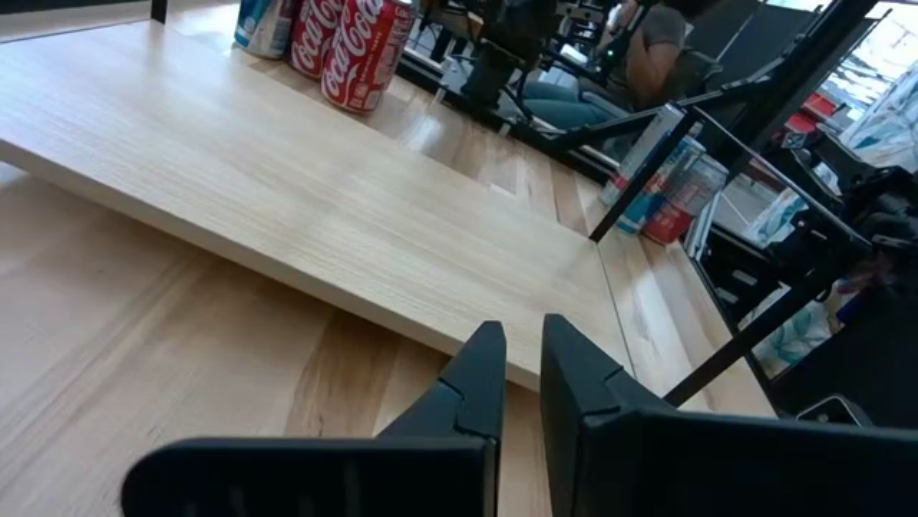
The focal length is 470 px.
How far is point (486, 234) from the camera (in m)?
0.34
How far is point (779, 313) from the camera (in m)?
0.26
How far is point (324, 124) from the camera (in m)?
0.35
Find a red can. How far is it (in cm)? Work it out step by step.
Position in the image: (375, 29)
Opposite edges: (334, 40), (396, 61)
Apparent size = √((396 - 334)² + (61 - 40)²) = 65 px
True size ≈ 6.8 cm
Distance from the camera = focal length × true size / apparent size = 470 × 6.8 / 65 = 49.2 cm
